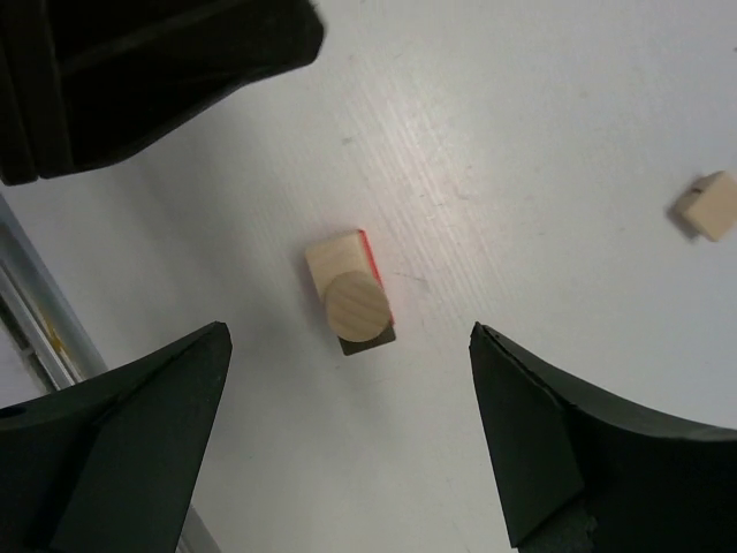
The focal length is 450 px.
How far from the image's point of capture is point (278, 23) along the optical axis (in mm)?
108

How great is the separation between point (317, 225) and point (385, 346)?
0.296ft

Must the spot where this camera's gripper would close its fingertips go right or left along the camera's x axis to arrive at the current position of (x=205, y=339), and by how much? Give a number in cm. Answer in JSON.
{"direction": "left", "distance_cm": 4.0}

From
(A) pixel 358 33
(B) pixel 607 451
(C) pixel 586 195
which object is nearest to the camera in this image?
(B) pixel 607 451

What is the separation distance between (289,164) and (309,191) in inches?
0.80

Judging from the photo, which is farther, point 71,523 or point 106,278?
point 106,278

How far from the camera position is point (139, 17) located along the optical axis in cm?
8.2

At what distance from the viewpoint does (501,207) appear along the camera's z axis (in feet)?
0.95

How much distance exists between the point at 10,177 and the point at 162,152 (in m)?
0.21

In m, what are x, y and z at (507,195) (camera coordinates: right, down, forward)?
(0.088, -0.056, 0.288)

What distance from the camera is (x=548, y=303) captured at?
0.987 ft

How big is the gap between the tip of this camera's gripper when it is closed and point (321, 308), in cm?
14.5

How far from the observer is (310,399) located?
302 millimetres

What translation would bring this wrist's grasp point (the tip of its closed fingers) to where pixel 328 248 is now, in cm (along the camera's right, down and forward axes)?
(-1.4, -3.4, 7.8)

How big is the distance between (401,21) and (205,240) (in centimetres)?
17.9

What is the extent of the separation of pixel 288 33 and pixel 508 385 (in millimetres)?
104

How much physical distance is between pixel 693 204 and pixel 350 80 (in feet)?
0.74

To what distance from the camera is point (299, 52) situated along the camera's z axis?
12.1 cm

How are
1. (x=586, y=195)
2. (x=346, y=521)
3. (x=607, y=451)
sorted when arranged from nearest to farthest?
(x=607, y=451) → (x=586, y=195) → (x=346, y=521)

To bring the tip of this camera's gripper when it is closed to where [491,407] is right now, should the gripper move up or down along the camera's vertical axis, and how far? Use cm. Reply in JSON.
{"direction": "down", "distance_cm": 1.8}

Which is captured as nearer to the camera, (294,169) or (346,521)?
(294,169)

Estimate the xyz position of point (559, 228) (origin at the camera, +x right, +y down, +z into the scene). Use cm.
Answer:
(12.4, -3.6, 29.3)

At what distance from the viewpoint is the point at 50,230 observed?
0.28 metres

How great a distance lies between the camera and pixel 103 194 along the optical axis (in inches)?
10.80

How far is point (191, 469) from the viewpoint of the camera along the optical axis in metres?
0.12

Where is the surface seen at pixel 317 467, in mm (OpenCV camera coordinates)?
(-36, 126, 309)

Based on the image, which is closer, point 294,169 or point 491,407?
point 491,407
